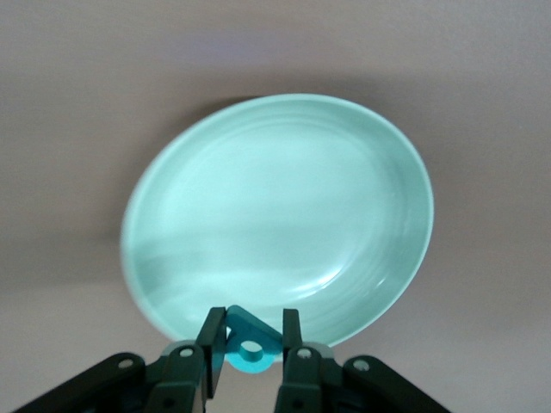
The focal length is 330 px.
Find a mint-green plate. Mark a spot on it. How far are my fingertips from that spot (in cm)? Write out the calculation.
Where the fingertips would meet: pixel (255, 329), depth ≈ 16.4 cm
Mint-green plate: pixel (289, 201), depth ≈ 22.0 cm
Forward = object depth - fingertip depth = 22.0 - 16.4 = 5.6 cm
Right of the fingertips ≈ 1.9 cm
Down from the fingertips ≈ -6.4 cm
Straight-line distance = √(forward² + right² + down²) = √(5.6² + 1.9² + (-6.4)²) = 8.7 cm
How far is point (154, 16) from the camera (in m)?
0.164
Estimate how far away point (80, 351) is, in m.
0.251
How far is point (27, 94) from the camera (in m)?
0.169
